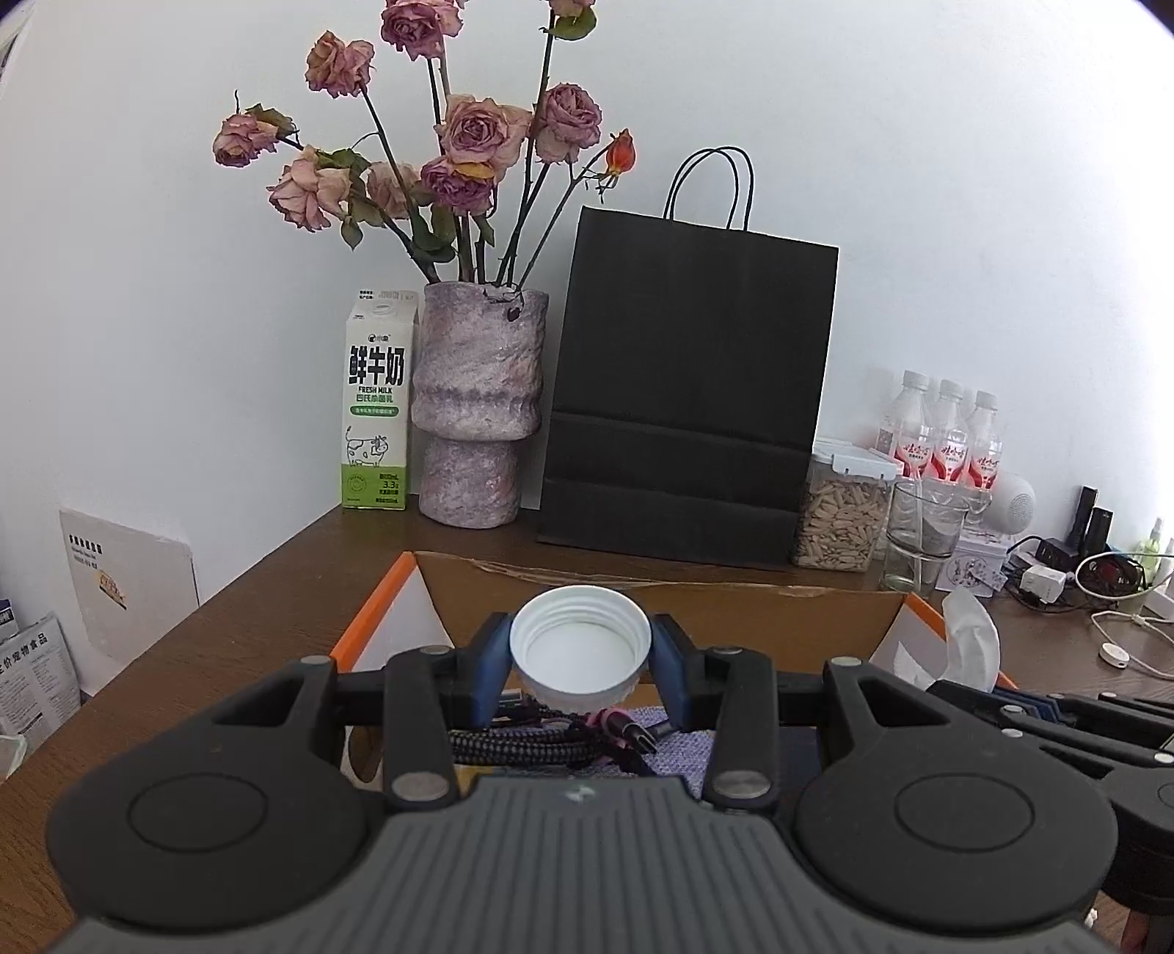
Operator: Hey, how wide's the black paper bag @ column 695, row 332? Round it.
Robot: 25 centimetres.
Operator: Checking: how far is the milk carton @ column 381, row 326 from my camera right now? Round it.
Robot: 51 centimetres.
